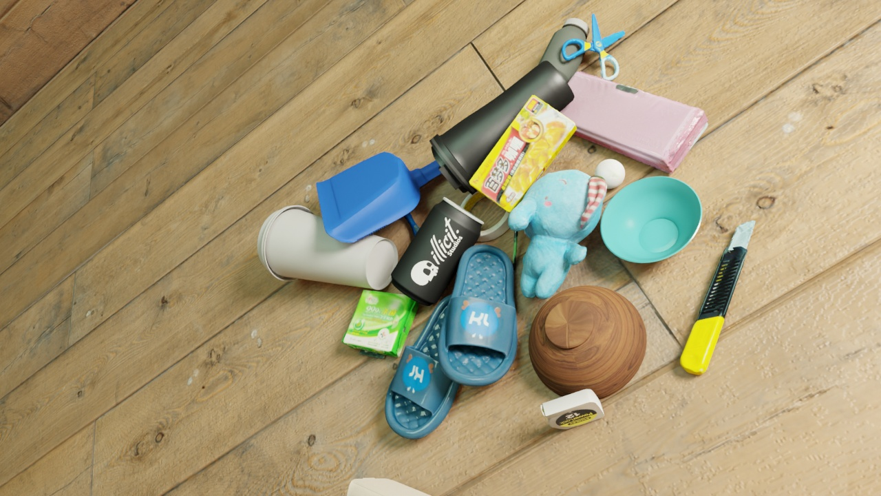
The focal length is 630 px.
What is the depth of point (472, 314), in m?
0.806
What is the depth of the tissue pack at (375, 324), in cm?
96.2
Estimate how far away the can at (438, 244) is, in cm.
92.1
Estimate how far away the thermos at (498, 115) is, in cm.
94.6
